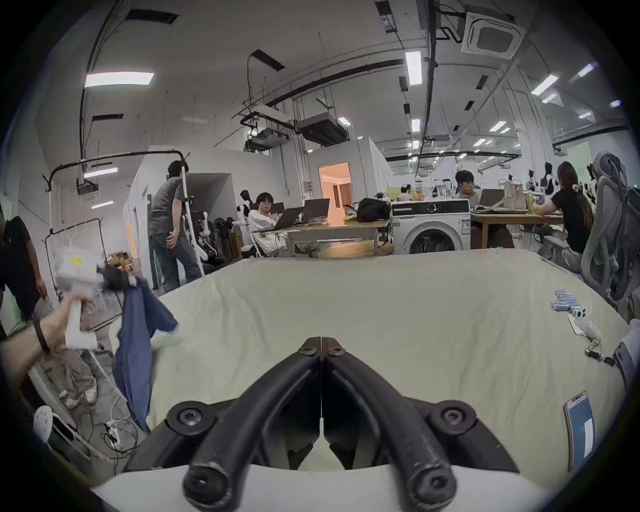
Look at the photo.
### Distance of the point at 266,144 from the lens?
5.47 metres

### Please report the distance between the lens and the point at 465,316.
0.37 metres

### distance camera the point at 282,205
6.02 metres

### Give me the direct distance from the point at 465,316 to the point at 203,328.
0.75 metres

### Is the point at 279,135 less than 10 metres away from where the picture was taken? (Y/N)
Y

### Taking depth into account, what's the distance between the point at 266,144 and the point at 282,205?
2.20 metres

